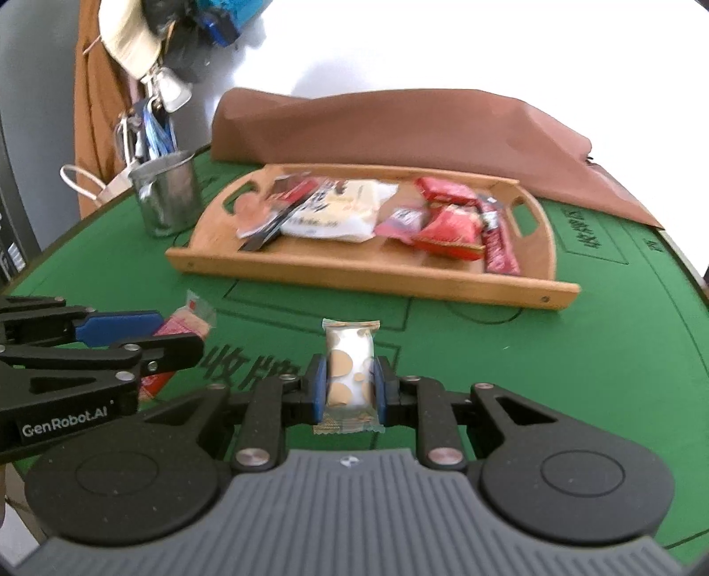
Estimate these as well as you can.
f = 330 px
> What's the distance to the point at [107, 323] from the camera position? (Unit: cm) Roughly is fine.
The distance from the camera to the point at [107, 323] is 14 cm.
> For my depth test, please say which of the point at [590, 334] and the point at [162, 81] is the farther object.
Ranking the point at [590, 334] and the point at [162, 81] by depth, the farther comes out as the point at [162, 81].
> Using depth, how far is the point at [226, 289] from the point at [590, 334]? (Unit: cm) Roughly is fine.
From the point at [226, 289] to the point at [590, 334] it is 32 cm.
